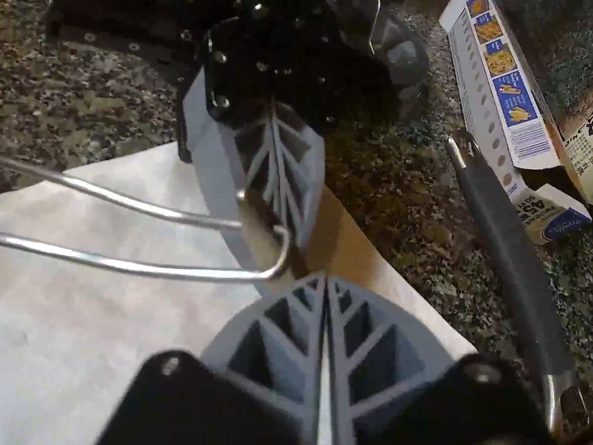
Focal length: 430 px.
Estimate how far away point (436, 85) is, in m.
0.451
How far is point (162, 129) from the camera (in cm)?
27.2
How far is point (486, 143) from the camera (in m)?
0.361
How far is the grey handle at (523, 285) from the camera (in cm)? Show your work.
Actual size ≈ 15.7 cm
Edge pixels: (467, 131), (563, 394)
Size in pixels = √((563 − 467)² + (394 − 131)²) = 280 px
Depth = focal length × actual size / size in pixels = 430 × 15.7 / 280 = 24.1 cm
